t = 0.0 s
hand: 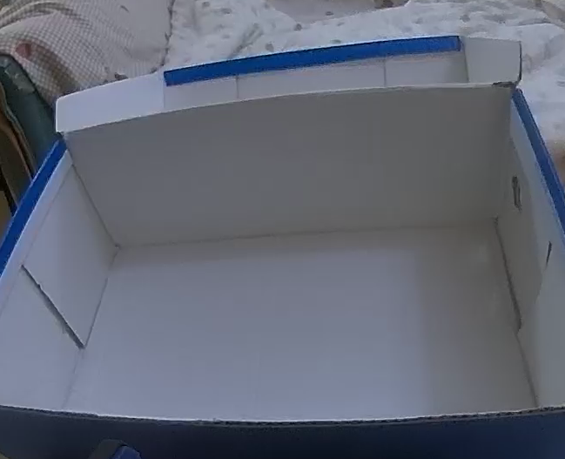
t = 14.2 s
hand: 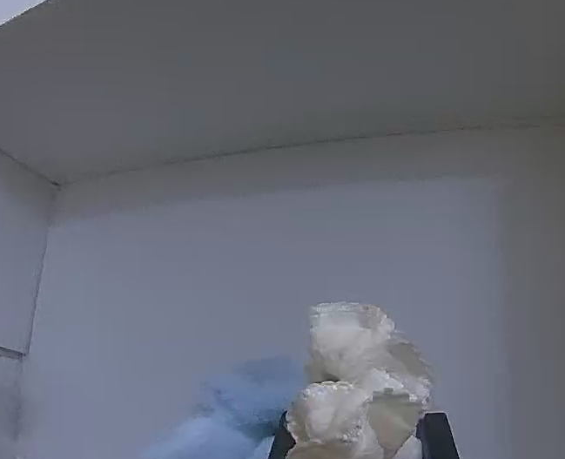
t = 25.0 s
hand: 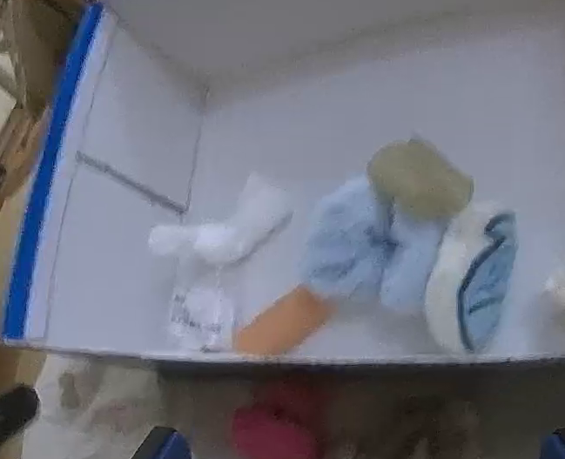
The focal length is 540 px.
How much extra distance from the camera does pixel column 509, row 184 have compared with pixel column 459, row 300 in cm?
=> 4.5
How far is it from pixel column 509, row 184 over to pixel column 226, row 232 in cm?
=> 16.0
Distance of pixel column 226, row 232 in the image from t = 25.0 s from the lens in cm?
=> 31.4
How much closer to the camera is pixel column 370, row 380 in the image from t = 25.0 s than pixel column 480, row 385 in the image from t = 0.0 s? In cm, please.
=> 5.6
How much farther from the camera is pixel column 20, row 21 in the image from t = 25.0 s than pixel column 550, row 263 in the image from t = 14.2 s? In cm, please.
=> 47.2
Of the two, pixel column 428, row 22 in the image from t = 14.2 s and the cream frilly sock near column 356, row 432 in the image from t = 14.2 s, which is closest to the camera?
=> cream frilly sock near column 356, row 432 in the image from t = 14.2 s
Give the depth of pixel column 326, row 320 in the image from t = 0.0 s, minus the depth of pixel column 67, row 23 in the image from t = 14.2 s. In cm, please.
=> 17.6
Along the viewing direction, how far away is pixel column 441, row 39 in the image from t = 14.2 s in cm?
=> 17.7
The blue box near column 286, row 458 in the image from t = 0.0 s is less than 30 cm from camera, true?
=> yes
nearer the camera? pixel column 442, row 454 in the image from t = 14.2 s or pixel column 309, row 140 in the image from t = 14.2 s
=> pixel column 442, row 454 in the image from t = 14.2 s
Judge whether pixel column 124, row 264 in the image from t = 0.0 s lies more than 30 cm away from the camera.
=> yes
